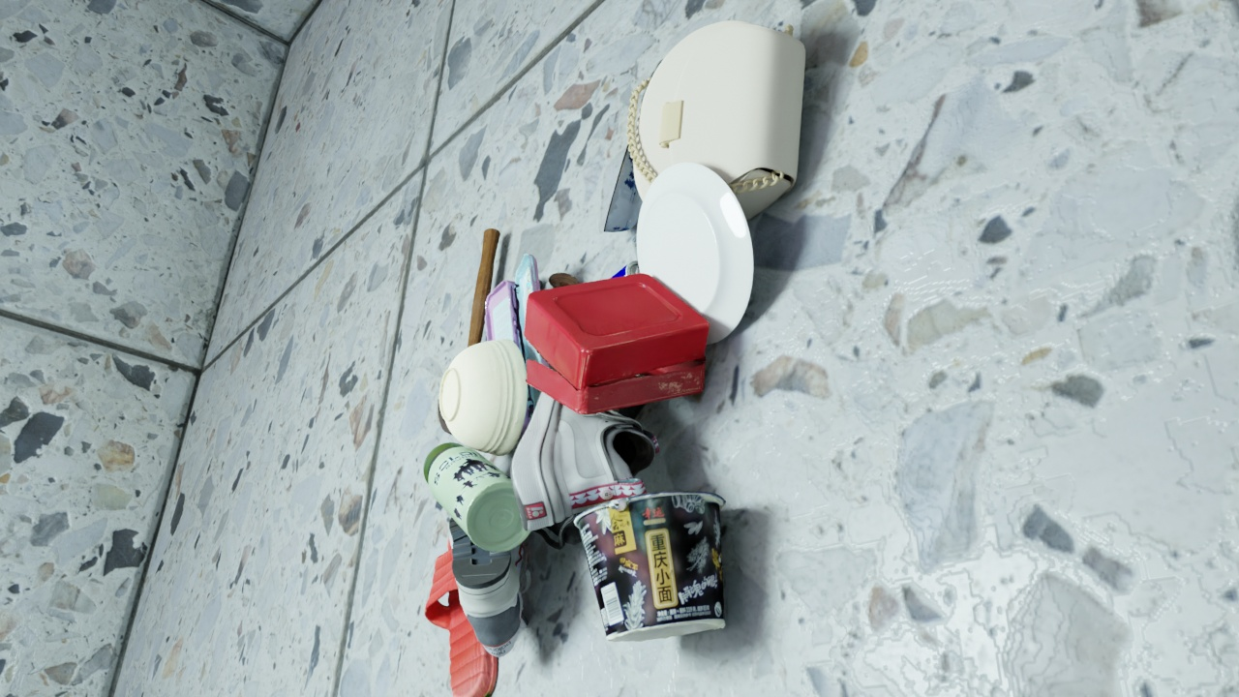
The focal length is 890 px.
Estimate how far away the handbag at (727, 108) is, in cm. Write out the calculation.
Edges: (745, 22), (747, 217)
Actual span across the view: about 21.2 cm
Span in the image = sqrt((747 - 745)^2 + (217 - 22)^2) = 195 px
Depth = focal length * actual span / span in the image = 890 * 21.2 / 195 = 96.8 cm
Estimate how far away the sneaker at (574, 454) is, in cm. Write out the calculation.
Edges: (510, 457), (654, 457)
Actual span across the view: about 14.6 cm
Span in the image = 654 - 510 = 144 px
Depth = focal length * actual span / span in the image = 890 * 14.6 / 144 = 90.2 cm
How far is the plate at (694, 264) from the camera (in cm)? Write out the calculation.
Edges: (708, 168), (709, 344)
Actual span across the view: about 18.2 cm
Span in the image = sqrt((709 - 708)^2 + (344 - 168)^2) = 176 px
Depth = focal length * actual span / span in the image = 890 * 18.2 / 176 = 92.0 cm
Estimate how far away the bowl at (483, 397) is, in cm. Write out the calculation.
Edges: (488, 340), (488, 454)
Actual span across the view: about 14.3 cm
Span in the image = 454 - 340 = 114 px
Depth = focal length * actual span / span in the image = 890 * 14.3 / 114 = 111.6 cm
